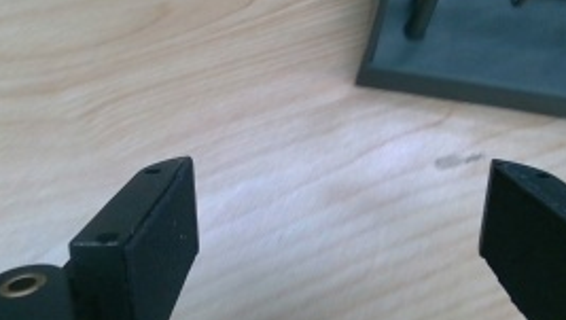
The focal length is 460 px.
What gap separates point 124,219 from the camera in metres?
0.071

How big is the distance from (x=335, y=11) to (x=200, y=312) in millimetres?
145

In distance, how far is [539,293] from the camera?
7.6 cm

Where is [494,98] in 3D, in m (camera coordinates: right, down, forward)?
(0.088, -0.026, 0.188)

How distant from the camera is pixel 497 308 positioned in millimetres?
152

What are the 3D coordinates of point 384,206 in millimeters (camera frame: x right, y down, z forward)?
(37, 17, 168)

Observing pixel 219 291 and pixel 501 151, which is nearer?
pixel 219 291

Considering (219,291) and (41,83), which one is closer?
(219,291)

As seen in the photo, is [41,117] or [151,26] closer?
[41,117]

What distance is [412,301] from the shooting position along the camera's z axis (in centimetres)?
15.2

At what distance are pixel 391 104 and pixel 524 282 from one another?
0.118m

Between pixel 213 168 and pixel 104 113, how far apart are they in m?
0.048

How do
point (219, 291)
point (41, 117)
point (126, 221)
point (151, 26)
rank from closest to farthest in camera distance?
point (126, 221)
point (219, 291)
point (41, 117)
point (151, 26)

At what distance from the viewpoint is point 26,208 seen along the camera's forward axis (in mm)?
156

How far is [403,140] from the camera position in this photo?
182 millimetres

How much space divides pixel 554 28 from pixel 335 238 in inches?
5.07

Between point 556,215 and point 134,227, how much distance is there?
66mm

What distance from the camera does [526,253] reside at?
0.080 m

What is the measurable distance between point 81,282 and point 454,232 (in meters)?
0.135

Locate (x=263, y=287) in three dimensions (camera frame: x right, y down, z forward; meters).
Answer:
(-0.006, 0.042, 0.150)

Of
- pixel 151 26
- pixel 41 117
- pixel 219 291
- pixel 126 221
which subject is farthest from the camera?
pixel 151 26

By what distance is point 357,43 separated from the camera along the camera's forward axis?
0.672ft

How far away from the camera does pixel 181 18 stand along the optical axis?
0.668 ft
